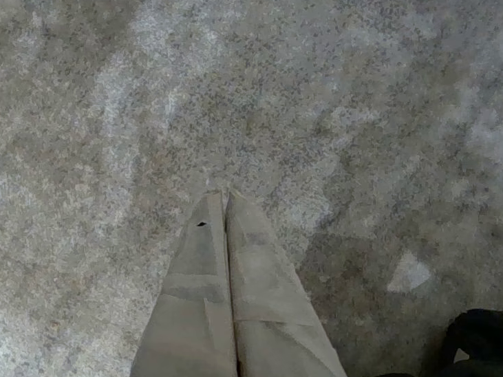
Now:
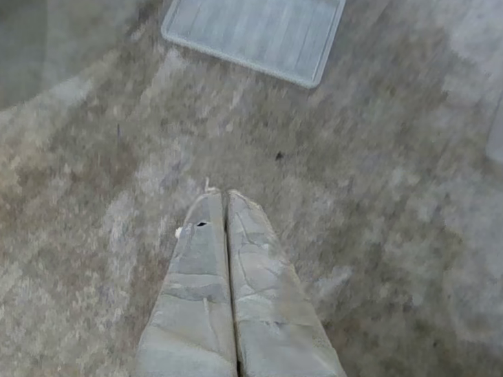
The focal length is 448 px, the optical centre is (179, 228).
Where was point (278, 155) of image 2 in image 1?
out of view
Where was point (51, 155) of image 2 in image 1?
out of view
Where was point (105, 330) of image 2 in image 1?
[105, 236]
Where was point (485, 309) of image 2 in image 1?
out of view
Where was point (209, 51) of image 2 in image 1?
out of view
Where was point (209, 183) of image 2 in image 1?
[236, 40]
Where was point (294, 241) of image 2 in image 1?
[348, 121]
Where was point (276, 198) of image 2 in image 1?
[329, 59]
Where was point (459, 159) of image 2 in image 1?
out of view
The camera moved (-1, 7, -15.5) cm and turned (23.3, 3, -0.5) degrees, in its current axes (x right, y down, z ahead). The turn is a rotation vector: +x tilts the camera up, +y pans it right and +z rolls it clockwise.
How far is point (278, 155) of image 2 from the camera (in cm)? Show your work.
Same point in image 1: out of view, so can't triangulate
Depth by eye ≈ 68.8 cm
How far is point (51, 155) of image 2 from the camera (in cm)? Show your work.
Same point in image 1: out of view, so can't triangulate
Depth by eye ≈ 68.0 cm
